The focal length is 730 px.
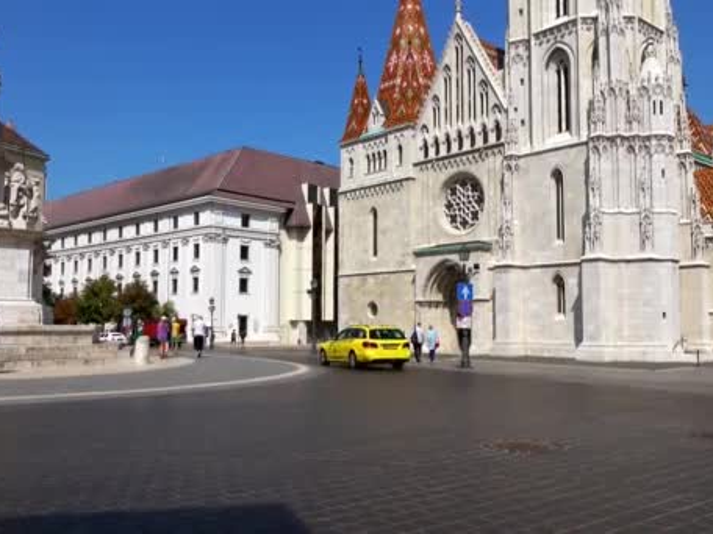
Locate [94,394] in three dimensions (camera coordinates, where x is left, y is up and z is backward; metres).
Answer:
(4.93, -2.40, -13.94)

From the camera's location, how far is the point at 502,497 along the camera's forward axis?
618 cm

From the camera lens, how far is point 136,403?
12870mm

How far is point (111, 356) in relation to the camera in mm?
21967

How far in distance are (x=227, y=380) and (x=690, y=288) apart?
98.6 ft

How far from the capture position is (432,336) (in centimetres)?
3153

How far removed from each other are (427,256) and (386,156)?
28.2ft

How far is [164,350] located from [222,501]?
2291cm

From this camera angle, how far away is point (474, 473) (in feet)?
23.5

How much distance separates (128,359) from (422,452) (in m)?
17.3

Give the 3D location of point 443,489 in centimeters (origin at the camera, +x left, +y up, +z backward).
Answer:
(-78, -200, -647)

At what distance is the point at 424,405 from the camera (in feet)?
44.8

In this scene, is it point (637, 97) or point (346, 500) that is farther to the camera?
point (637, 97)

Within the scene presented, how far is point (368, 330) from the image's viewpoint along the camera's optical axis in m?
26.3

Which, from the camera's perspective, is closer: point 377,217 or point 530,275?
point 530,275

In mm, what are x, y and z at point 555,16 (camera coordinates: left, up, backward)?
(-11191, 14093, -40243)

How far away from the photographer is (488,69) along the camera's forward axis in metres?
43.3

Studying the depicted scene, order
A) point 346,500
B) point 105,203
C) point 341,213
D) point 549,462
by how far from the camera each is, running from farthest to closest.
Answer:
point 105,203 → point 341,213 → point 549,462 → point 346,500

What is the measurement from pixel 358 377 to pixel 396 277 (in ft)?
86.7

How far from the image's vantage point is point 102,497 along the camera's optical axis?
20.1 feet

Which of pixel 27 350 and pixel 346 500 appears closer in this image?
pixel 346 500

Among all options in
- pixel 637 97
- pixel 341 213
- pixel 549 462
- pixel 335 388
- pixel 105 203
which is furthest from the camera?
pixel 105 203

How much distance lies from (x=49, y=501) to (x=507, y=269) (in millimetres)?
35217
